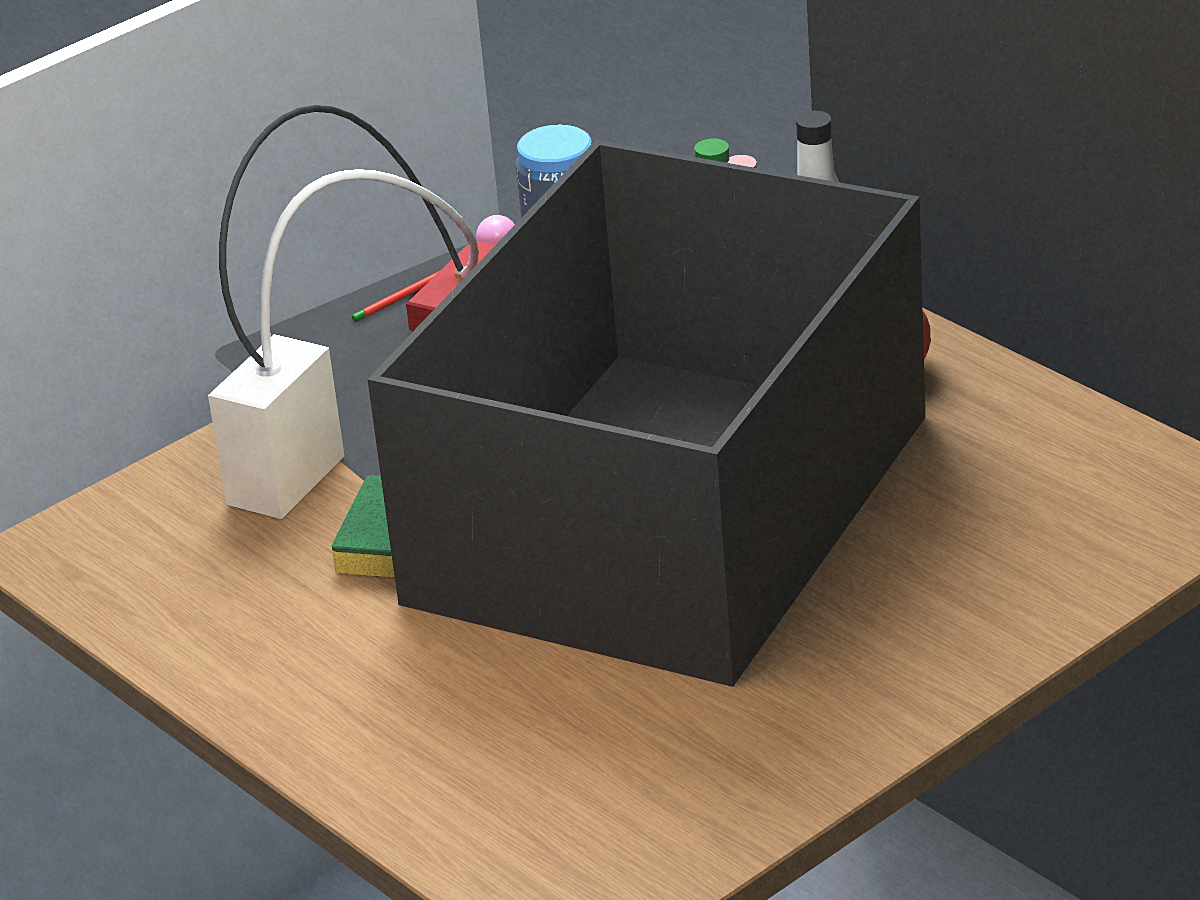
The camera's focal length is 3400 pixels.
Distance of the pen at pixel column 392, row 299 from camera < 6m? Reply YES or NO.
YES
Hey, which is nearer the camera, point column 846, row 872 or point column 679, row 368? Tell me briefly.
Point column 679, row 368, it seems.
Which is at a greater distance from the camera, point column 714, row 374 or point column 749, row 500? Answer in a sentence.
Point column 714, row 374 is more distant.
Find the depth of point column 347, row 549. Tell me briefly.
Roughly 2.80m.
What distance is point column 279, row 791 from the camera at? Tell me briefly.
Depth: 2.59m.
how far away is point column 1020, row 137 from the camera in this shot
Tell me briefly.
3.20m, roughly.
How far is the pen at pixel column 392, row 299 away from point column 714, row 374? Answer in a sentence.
I'd say 0.34m.
